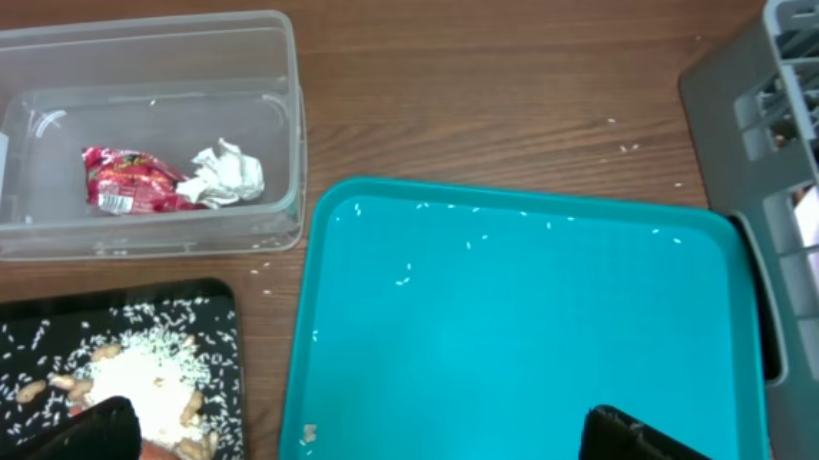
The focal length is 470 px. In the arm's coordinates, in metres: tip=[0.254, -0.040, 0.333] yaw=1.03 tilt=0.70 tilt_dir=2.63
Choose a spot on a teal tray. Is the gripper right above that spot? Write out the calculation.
Teal tray: pixel (509, 308)
Going straight down, the gripper lands at: (366, 386)
Offset right in the picture ≈ 0.133 m
Offset up in the picture ≈ 0.072 m
Picture right, in the arm's axes = (cos(yaw), sin(yaw)) = (cos(1.03), sin(1.03)) = (0.515, 0.857)
Picture up, in the arm's axes = (-sin(yaw), cos(yaw)) = (-0.857, 0.515)
Move = offset right · picture right + offset up · picture up = 0.133 · (0.515, 0.857) + 0.072 · (-0.857, 0.515) = (0.007, 0.151) m
Goal = tip + move = (0.254, -0.040) + (0.007, 0.151) = (0.261, 0.111) m
Distance to move = √(0.007² + 0.151²) = 0.151 m
Lined up (within 0.02 m)? 0.151 ≥ 0.02, so no
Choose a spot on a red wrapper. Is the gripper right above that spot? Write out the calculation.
Red wrapper: pixel (133, 181)
Going straight down, the gripper lands at: (366, 386)
Offset right in the picture ≈ -0.231 m
Offset up in the picture ≈ 0.191 m
Picture right, in the arm's axes = (cos(yaw), sin(yaw)) = (cos(1.03), sin(1.03)) = (0.515, 0.857)
Picture up, in the arm's axes = (-sin(yaw), cos(yaw)) = (-0.857, 0.515)
Move = offset right · picture right + offset up · picture up = -0.231 · (0.515, 0.857) + 0.191 · (-0.857, 0.515) = (-0.283, -0.100) m
Goal = tip + move = (0.254, -0.040) + (-0.283, -0.100) = (-0.029, -0.140) m
Distance to move = √((-0.283)² + (-0.100)²) = 0.300 m
Lined up (within 0.02 m)? 0.300 ≥ 0.02, so no
